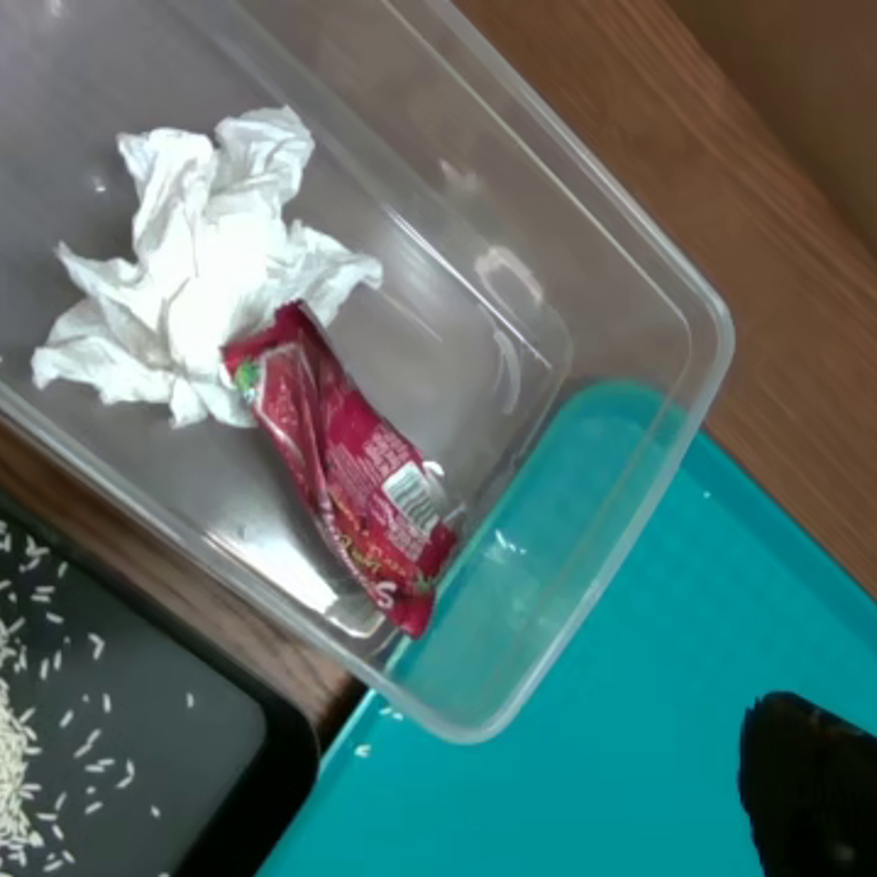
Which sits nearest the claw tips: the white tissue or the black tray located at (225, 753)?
the white tissue
